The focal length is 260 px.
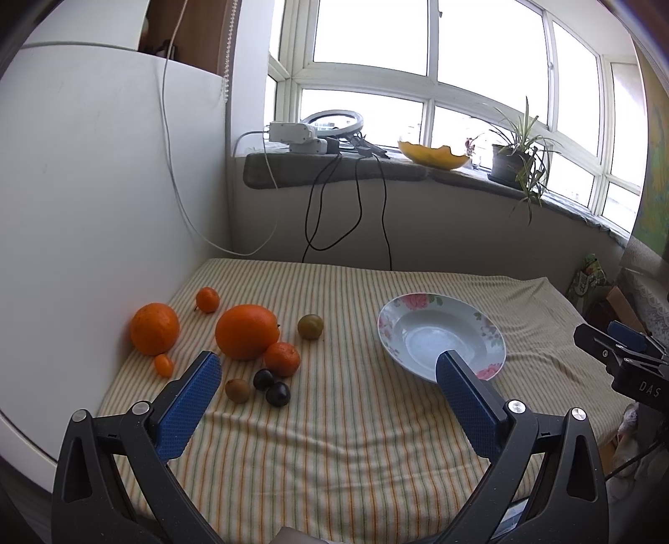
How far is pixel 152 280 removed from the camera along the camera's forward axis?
1.046 ft

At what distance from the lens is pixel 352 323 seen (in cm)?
35.5

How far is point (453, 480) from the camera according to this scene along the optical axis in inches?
6.25

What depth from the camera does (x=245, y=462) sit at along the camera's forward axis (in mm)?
175

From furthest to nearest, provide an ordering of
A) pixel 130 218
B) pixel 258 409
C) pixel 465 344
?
pixel 465 344
pixel 130 218
pixel 258 409

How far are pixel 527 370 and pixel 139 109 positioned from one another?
63.4 cm

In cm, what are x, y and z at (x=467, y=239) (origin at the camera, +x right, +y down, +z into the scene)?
(35.8, -9.9, 59.5)

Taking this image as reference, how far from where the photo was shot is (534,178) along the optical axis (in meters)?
0.42

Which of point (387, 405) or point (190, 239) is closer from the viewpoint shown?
point (387, 405)

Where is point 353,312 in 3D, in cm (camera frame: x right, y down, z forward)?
(3.5, 5.1, 37.5)

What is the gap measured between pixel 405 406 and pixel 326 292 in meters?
0.22

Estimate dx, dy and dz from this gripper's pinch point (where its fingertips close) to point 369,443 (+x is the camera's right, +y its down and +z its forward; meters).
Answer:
(0.037, 0.117, 0.069)

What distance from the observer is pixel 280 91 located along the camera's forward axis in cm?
98.2

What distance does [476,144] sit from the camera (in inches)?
42.20

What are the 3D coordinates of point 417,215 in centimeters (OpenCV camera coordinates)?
(20.6, -14.8, 57.0)

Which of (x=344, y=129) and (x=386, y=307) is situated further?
(x=344, y=129)

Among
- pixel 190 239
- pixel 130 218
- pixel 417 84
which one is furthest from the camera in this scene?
pixel 417 84

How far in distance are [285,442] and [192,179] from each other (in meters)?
0.44

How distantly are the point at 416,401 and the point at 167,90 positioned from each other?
0.53 metres

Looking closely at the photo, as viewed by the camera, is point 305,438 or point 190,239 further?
point 190,239

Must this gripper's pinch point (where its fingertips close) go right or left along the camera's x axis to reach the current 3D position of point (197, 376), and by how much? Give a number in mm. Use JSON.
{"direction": "left", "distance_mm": 49}

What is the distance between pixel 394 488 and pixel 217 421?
175 millimetres

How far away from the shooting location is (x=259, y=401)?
236 millimetres

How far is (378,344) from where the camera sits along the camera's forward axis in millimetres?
322

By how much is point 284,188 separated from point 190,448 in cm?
52.2

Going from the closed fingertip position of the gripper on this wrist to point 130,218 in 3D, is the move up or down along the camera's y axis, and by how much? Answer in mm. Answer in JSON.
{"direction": "up", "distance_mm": 112}

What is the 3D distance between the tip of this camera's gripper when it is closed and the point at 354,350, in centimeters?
19.2
